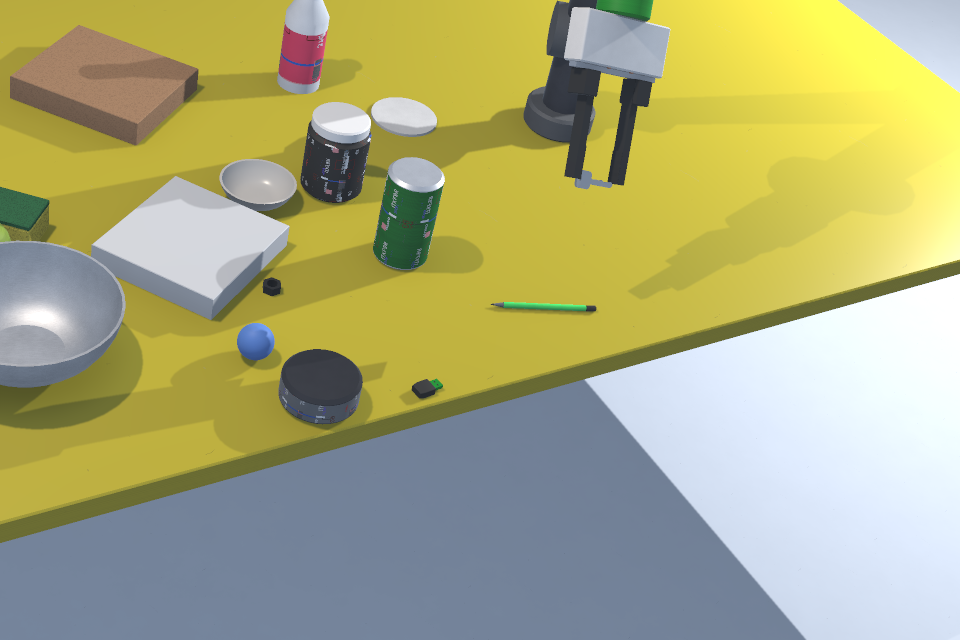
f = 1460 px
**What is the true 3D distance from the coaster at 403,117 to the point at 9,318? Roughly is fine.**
Roughly 2 feet.

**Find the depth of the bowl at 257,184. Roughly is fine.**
Roughly 6 feet.

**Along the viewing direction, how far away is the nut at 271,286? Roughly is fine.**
Roughly 5 feet.

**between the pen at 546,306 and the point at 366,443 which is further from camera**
The point at 366,443.

